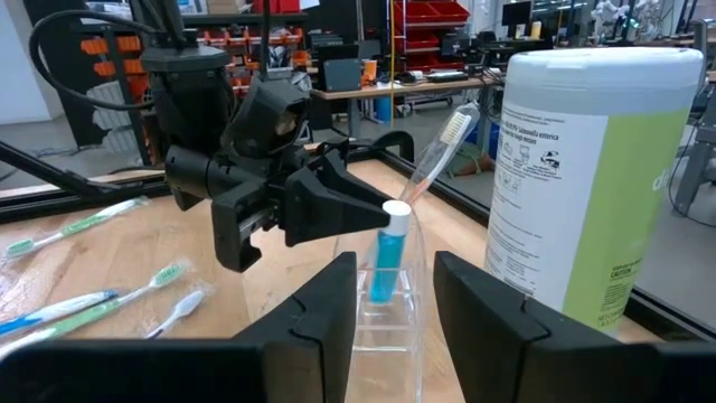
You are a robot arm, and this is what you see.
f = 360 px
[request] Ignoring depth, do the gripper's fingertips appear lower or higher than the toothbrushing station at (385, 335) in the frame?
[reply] Higher
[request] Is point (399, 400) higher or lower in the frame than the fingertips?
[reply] Lower
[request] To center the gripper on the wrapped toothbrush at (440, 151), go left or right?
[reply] Right
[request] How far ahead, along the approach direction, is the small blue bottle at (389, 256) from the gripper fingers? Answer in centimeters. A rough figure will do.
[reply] 16cm
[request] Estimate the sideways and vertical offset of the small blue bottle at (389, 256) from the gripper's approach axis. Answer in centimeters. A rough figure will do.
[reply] Right: 1cm, down: 9cm
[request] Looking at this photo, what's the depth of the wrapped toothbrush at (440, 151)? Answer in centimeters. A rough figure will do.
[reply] 33cm
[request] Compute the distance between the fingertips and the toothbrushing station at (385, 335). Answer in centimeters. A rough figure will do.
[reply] 21cm
